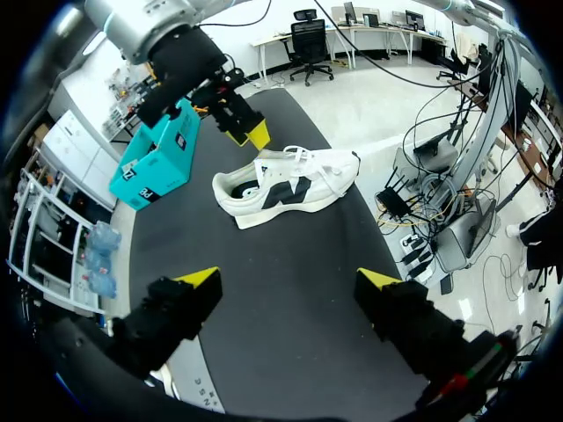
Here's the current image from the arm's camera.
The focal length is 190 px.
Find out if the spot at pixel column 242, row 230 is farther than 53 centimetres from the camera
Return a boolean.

False

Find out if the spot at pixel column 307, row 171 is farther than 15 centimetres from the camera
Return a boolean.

True

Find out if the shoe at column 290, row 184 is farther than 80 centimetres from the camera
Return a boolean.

False

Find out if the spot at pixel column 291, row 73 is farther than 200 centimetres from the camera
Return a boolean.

True

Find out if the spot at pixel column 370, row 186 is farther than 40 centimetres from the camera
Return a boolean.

True

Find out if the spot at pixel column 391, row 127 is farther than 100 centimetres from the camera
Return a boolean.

True

